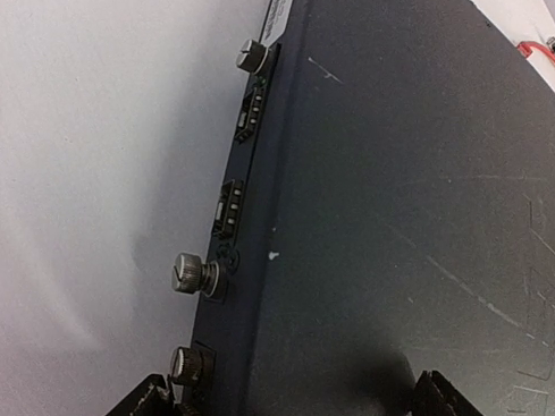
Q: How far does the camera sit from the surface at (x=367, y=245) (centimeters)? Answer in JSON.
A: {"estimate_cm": 9.1}
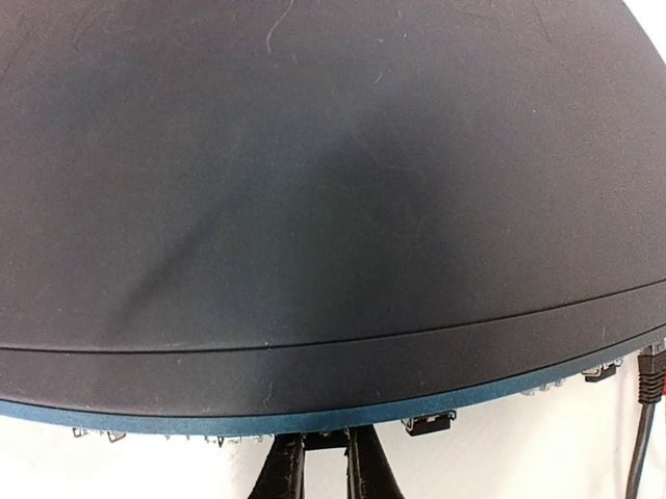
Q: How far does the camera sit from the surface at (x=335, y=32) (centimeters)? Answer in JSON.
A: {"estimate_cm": 10.3}
